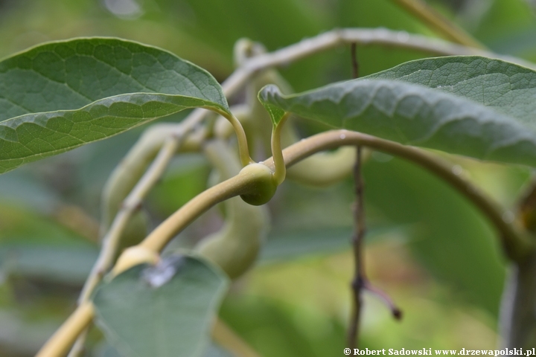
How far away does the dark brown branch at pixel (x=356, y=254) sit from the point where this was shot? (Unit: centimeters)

25.5 cm

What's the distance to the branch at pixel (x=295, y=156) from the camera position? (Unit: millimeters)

168 mm

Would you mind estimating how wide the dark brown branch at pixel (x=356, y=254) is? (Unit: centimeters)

0.2 cm

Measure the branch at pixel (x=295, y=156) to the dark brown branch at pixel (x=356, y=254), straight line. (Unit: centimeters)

9.3 cm

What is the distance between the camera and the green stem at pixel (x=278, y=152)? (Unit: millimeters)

157 mm

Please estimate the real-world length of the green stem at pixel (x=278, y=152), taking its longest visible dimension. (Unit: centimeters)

1.3 cm

